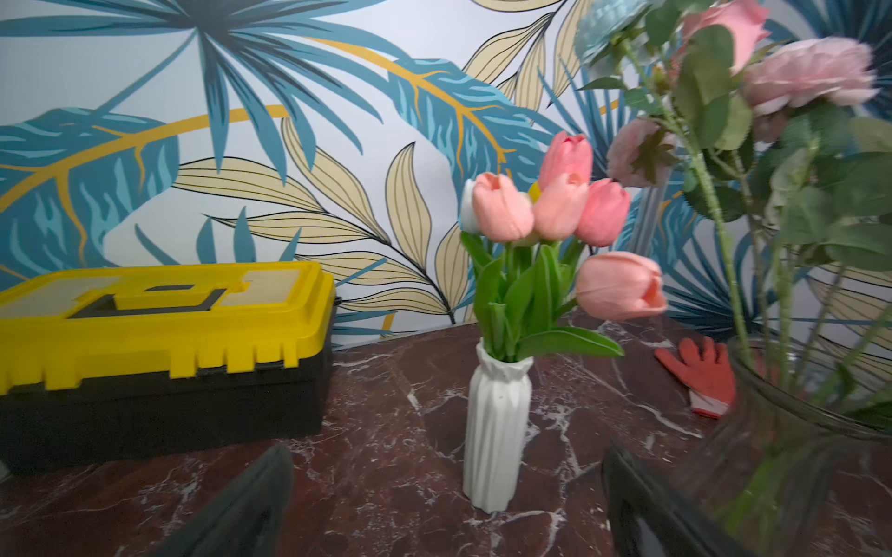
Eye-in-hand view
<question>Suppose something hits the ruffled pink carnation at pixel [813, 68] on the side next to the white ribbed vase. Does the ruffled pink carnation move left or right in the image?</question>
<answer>Right.</answer>
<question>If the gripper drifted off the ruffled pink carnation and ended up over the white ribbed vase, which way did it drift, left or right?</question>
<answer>Left.</answer>
